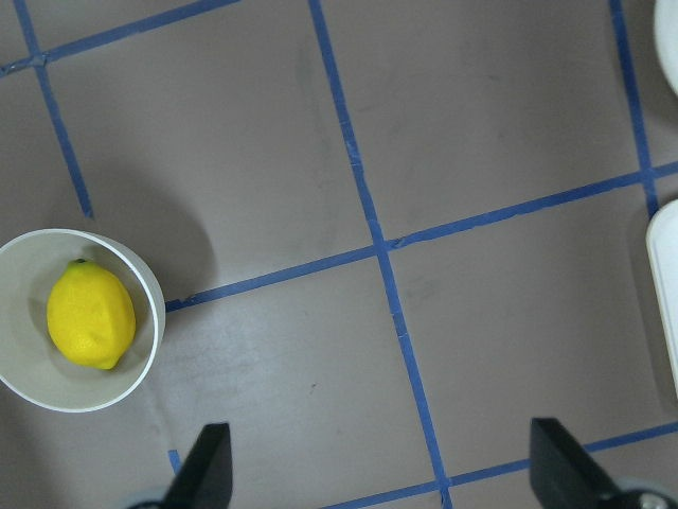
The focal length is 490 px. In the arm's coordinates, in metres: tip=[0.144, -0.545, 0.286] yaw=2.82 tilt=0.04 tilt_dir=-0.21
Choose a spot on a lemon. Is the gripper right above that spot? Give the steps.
Lemon: at (90, 312)
Going straight down, the gripper lands at: (369, 287)
Offset right in the image ≈ -0.227 m
Offset up in the image ≈ -0.009 m
Image right, in the arm's axes = (cos(yaw), sin(yaw)) = (cos(2.82), sin(2.82)) = (-0.949, 0.316)
Image up, in the arm's axes = (-sin(yaw), cos(yaw)) = (-0.316, -0.949)
Move = offset right × image right + offset up × image up = -0.227 × (-0.949, 0.316) + (-0.009) × (-0.316, -0.949) = (0.218, -0.063) m
Target = tip + move = (0.144, -0.545) + (0.218, -0.063) = (0.362, -0.608) m
Length of the move = √(0.218² + (-0.063)²) = 0.227 m
Lined up (within 0.02 m)? 0.227 ≥ 0.02, so no
